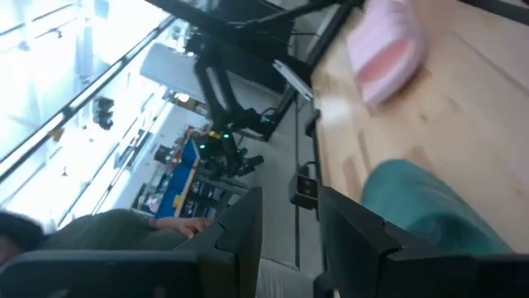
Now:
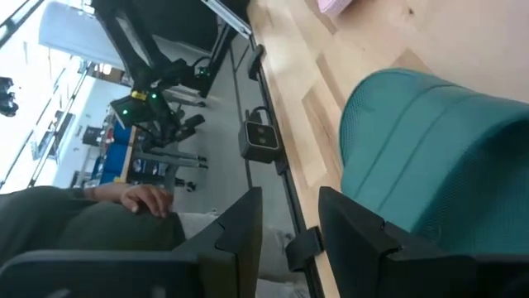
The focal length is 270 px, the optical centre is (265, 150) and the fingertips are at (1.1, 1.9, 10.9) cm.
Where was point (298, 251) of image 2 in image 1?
[321, 284]
